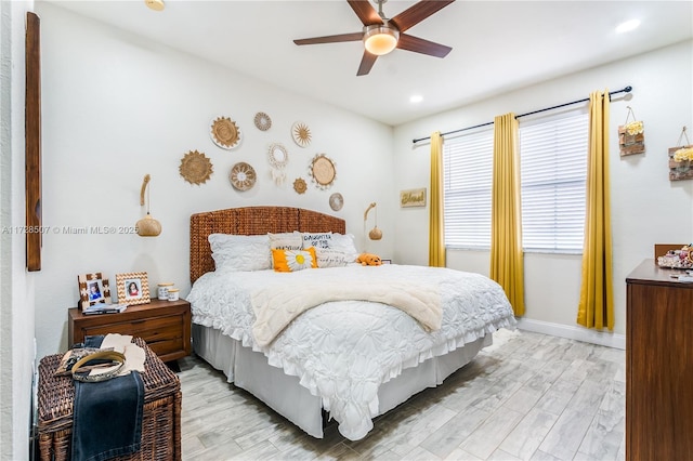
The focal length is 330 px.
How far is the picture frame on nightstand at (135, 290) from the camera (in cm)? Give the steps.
Edge pixels: (116, 289), (149, 289)
Actual span ≈ 27.4 cm
Span in the image = 149 − 116 = 33 px
Depth = focal length × actual span / span in the image = 330 × 27.4 / 33 = 274.0 cm
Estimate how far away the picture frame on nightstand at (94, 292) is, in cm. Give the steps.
Edge pixels: (82, 274), (82, 312)
Actual span ≈ 29.7 cm
Span in the image = 312 − 274 = 38 px
Depth = focal length × actual span / span in the image = 330 × 29.7 / 38 = 257.9 cm
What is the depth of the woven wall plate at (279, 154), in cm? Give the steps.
Edge pixels: (278, 143), (278, 168)
Actual span ≈ 29.7 cm
Span in the image = 168 − 143 = 25 px
Depth = focal length × actual span / span in the image = 330 × 29.7 / 25 = 392.0 cm
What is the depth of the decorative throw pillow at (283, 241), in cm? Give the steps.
Edge pixels: (268, 241), (302, 239)
Actual span ≈ 36.3 cm
Span in the image = √((302 − 268)² + (241 − 239)²) = 34 px
Depth = focal length × actual span / span in the image = 330 × 36.3 / 34 = 352.3 cm
